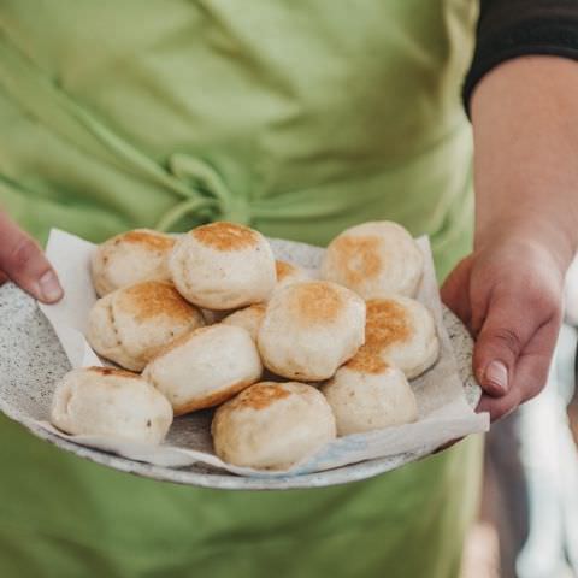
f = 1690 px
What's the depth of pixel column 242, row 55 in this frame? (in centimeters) Approximately 119.1 cm.
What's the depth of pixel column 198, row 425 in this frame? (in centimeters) Approximately 100.5 cm.
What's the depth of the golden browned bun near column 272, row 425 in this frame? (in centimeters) Approximately 95.4 cm.
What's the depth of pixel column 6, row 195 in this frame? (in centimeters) Approximately 123.8 cm.
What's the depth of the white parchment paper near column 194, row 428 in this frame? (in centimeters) Approximately 100.1 cm.
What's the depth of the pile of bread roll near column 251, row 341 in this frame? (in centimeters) Approximately 101.3 cm.
